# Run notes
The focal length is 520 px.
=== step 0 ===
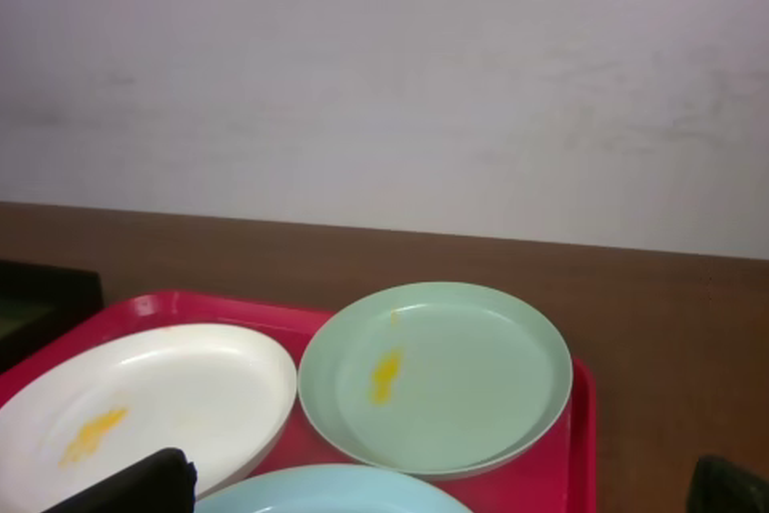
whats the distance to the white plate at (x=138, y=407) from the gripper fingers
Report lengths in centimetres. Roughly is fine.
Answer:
34 centimetres
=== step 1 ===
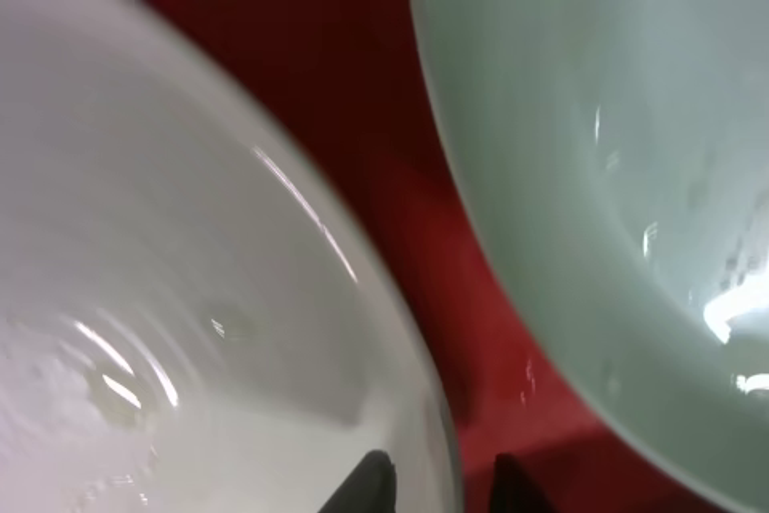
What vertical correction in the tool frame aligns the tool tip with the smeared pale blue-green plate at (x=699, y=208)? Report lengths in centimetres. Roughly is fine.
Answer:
Up: 5 centimetres
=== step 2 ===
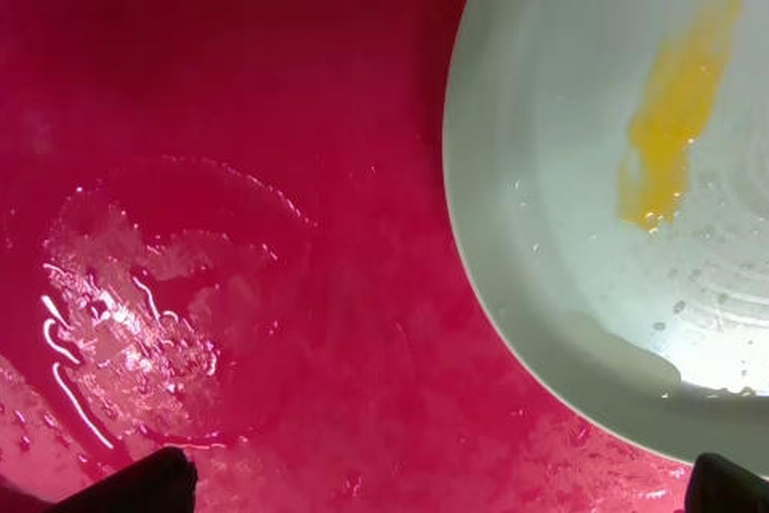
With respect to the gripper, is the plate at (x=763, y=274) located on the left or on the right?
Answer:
Right
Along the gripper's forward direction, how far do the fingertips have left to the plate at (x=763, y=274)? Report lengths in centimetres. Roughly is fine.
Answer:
7 centimetres
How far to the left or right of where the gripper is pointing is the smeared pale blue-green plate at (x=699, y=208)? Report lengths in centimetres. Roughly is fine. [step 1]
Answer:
Right: 4 centimetres
